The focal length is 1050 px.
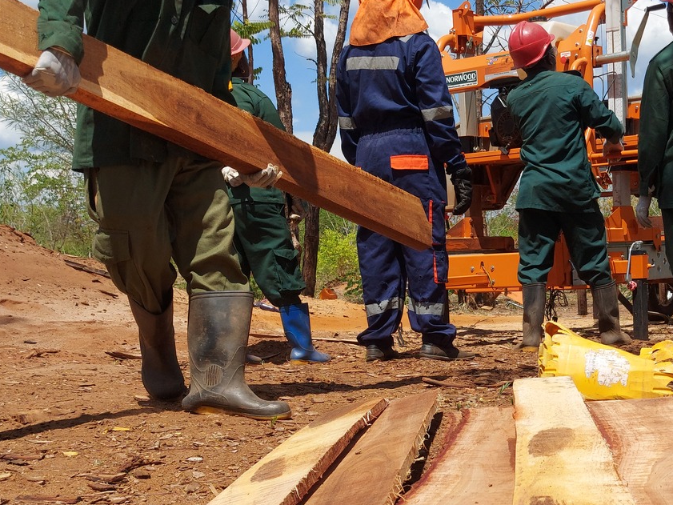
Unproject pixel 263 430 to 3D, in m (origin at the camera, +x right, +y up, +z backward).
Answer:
(-0.29, -0.71, -4.17)

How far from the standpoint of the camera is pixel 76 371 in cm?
586

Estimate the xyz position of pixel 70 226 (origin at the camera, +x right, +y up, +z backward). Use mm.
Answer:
(-4927, 423, -20595)

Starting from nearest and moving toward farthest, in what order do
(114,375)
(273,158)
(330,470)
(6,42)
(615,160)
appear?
1. (330,470)
2. (6,42)
3. (273,158)
4. (114,375)
5. (615,160)

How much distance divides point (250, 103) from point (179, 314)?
11.7 feet

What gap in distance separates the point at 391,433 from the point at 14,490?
122cm

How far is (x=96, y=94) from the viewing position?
392cm

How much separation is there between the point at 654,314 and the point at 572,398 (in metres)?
6.78

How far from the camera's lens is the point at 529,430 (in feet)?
9.13

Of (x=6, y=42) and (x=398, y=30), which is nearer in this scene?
(x=6, y=42)

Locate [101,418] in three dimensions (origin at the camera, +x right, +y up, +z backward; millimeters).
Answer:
(-964, -692, -4430)

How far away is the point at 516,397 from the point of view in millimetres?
3269

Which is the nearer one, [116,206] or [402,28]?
[116,206]

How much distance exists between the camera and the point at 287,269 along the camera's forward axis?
6478 millimetres

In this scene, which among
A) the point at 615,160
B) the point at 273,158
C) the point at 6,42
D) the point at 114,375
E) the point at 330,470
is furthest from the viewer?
the point at 615,160

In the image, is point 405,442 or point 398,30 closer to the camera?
point 405,442

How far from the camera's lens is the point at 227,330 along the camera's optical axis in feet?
14.3

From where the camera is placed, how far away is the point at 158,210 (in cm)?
429

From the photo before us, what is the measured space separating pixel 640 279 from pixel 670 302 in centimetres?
259

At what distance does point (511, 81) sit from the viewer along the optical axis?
27.4 feet

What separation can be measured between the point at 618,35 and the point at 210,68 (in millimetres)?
4779

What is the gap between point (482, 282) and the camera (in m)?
7.59

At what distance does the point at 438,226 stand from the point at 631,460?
3.78 m
